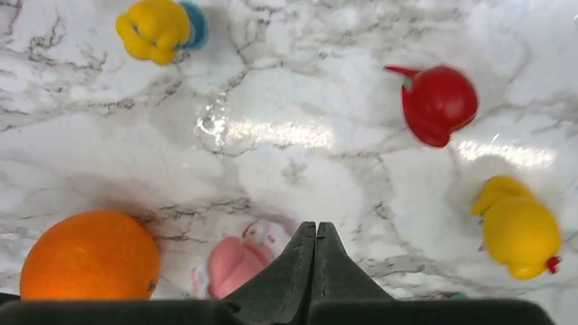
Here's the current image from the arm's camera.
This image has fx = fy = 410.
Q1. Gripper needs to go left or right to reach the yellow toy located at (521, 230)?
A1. Right!

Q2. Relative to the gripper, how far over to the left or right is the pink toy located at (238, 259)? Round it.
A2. Estimate: 2 in left.

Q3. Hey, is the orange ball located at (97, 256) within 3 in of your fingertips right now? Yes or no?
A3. no

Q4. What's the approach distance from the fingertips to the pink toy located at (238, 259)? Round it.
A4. Approx. 2 in.

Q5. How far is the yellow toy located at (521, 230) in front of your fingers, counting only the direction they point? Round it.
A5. 1 in ahead.

